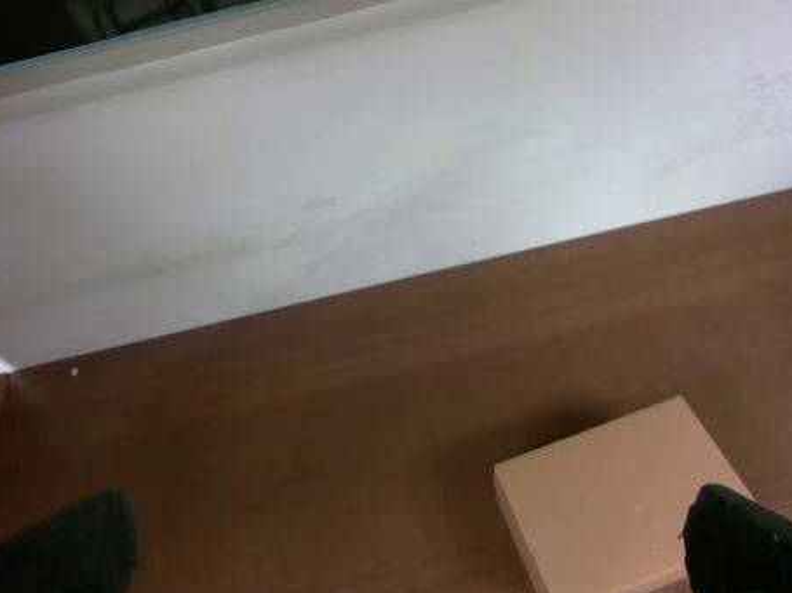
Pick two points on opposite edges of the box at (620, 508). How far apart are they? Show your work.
True size ≈ 20.1 cm
Endpoints: (519, 549), (729, 466)
Size in the image = √((729 - 519)² + (549 - 466)²) = 226 px
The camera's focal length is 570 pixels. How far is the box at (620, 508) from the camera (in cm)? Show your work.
Depth = focal length · true size / size in the image = 570 · 20.1 / 226 = 50.7 cm
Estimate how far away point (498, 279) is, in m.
0.795
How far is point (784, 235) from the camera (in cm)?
76.8
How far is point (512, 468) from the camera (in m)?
0.527
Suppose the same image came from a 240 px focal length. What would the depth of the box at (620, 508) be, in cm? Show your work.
Depth = focal length · true size / size in the image = 240 · 20.1 / 226 = 21.3 cm
